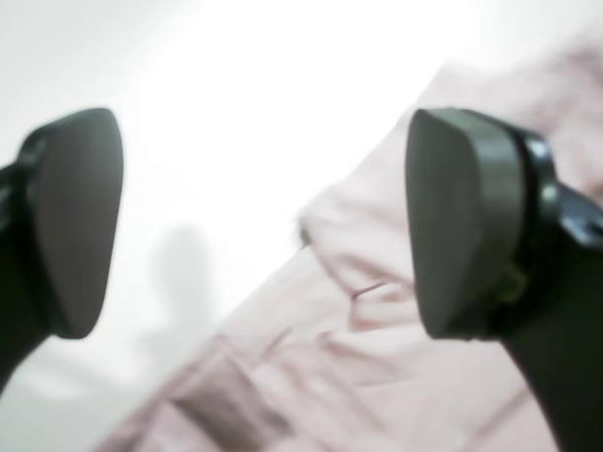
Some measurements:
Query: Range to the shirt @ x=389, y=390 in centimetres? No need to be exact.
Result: Approximately 28 cm
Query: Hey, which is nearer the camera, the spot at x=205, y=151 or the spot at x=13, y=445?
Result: The spot at x=13, y=445
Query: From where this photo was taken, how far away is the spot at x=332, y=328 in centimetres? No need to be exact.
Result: Approximately 29 cm
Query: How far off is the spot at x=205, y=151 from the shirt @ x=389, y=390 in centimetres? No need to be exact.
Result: Approximately 16 cm
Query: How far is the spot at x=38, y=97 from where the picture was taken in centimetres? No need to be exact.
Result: Approximately 31 cm
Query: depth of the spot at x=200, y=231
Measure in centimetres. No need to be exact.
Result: Approximately 30 cm
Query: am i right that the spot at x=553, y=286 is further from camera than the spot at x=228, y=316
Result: No
